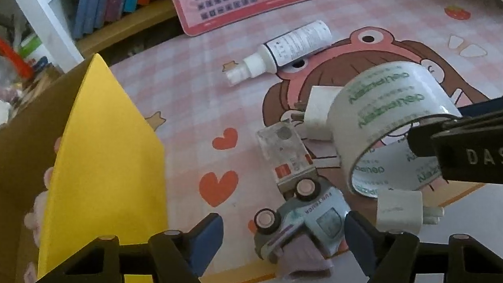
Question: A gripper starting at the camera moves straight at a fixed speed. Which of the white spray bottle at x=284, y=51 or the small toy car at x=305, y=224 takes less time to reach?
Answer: the small toy car

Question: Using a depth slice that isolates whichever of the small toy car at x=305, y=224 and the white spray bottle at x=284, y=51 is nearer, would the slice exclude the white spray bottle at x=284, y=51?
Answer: yes

